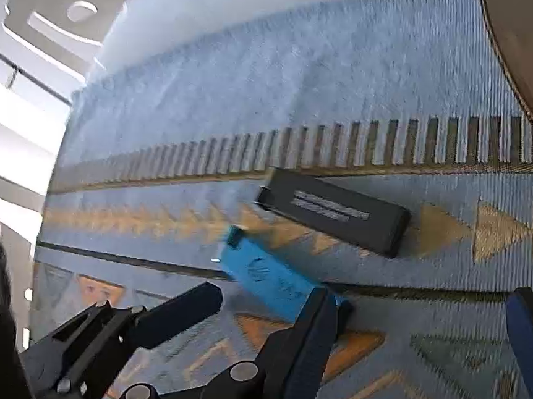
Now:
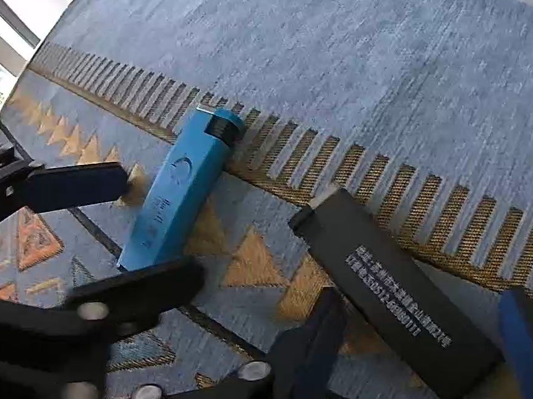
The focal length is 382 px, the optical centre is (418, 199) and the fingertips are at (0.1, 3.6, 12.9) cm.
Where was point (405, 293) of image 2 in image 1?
[332, 201]
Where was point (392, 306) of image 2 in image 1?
[326, 213]
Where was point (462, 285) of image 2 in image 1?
[372, 179]
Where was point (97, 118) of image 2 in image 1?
[122, 194]
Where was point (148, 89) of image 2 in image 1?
[152, 159]
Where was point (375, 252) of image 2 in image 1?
[307, 189]
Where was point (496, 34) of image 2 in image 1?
[355, 22]
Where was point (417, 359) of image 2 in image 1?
[355, 236]
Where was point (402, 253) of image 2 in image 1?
[326, 173]
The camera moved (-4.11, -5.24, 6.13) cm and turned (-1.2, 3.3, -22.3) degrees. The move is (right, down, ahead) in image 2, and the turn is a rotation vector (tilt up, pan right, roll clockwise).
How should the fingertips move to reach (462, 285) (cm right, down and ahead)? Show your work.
In image 1: (372, 179)
Lens distortion: small
With the camera's turn undone = (372, 179) rotated by (1.2, -3.3, 22.3) degrees = (363, 151)
Disparity in y = 151 - 285 = -134 px
Pixels from centre = 151 - 199 = -48 px
Depth = (focal length * move down - pixels from centre * move ahead) / disparity = (382 * (-5.24) - (-48) * 6.13) / (-134) = (-2001.68 - (-294.24)) / (-134) = -1707.44 / (-134) = 12.7 cm
Right of the camera = (x - centre x) * depth / focal length = (462 - 418) * 12.7 / 382 = 1.5 cm
Down from the camera = (y - centre y) * depth / focal length = (285 - 199) * 12.7 / 382 = 2.9 cm
From the fingertips = (right, down, depth) - fingertips = (1.5, 2.9, 12.7) - (0.1, 3.6, 12.9) = (1.4, -0.7, -0.2) cm
Would the fingertips close on that exact spot? yes
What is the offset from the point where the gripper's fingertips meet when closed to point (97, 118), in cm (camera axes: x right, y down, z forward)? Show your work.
In image 1: (122, 194)
Lens distortion: too large to triangulate
Depth ≈ 15.9 cm
Right of the camera ≈ -18.6 cm
Down from the camera ≈ -4.7 cm
From the fingertips = (right, down, depth) - fingertips = (-18.6, -4.7, 15.9) - (0.1, 3.6, 12.9) = (-18.7, -8.3, 3.0) cm
Would the fingertips close on that exact spot? no
